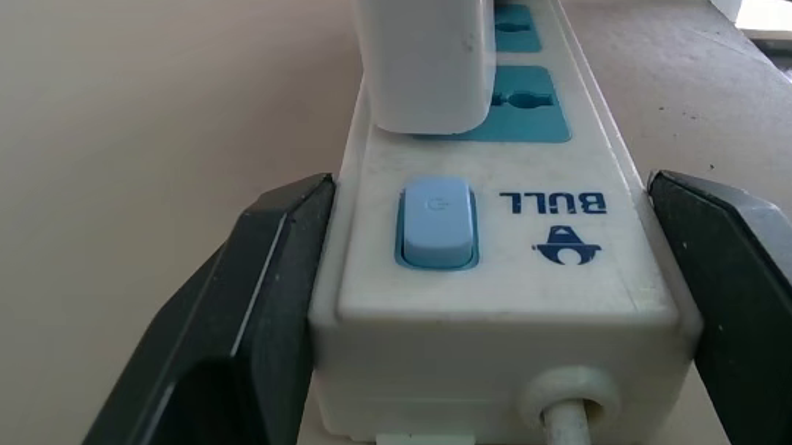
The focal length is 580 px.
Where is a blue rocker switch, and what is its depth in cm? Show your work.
Position in the image: (438, 236)
Opposite edges: (400, 222), (475, 222)
Span in pixels = 475 - 400 = 75 px
Real span ≈ 1.2 cm
Depth = focal length × real span / span in pixels = 580 × 1.2 / 75 = 9.3 cm
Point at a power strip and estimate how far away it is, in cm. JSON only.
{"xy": [441, 360], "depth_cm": 8.6}
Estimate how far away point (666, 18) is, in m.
0.261
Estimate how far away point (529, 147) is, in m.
0.117
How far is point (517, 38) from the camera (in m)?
0.161
